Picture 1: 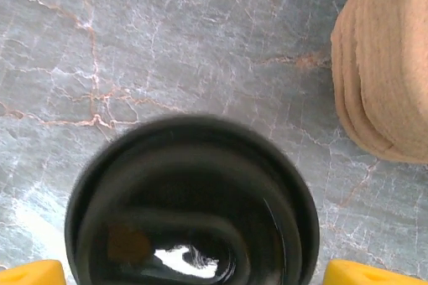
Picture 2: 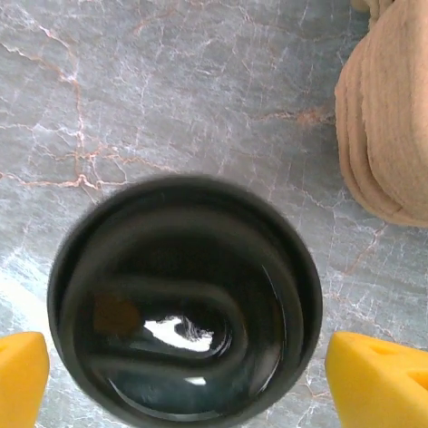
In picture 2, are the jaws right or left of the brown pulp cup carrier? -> Left.
